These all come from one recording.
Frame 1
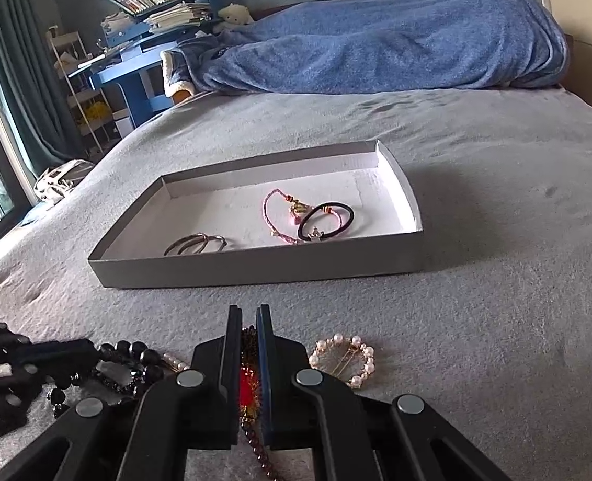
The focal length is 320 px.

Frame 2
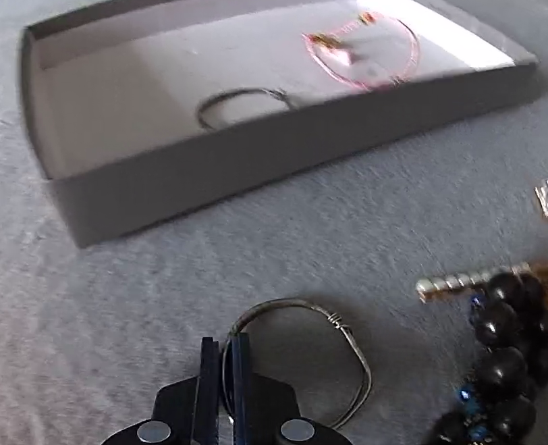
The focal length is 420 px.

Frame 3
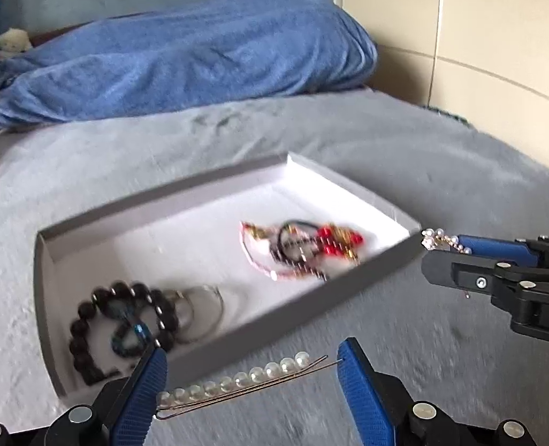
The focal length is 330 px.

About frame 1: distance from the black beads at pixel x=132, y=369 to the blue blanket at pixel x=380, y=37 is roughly 1.019 m
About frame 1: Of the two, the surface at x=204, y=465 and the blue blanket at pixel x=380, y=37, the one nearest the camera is the surface at x=204, y=465.
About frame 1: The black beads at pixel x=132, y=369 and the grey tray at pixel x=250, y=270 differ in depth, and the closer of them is the black beads.
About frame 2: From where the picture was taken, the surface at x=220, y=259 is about 0.148 m away.
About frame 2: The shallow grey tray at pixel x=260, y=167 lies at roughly 0.161 m from the camera.
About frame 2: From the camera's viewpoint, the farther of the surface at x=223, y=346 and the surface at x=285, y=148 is the surface at x=285, y=148.
